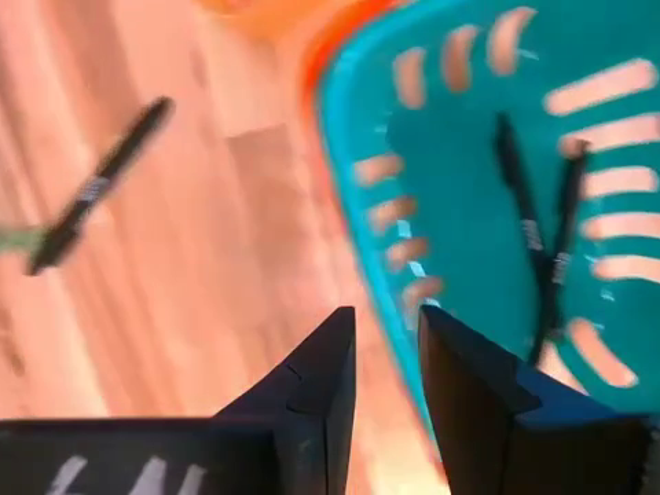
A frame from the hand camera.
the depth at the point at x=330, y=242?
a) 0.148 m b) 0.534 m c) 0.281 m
c) 0.281 m
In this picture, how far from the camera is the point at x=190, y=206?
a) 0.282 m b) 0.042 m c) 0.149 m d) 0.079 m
a) 0.282 m
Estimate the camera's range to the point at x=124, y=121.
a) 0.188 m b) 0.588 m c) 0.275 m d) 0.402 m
c) 0.275 m
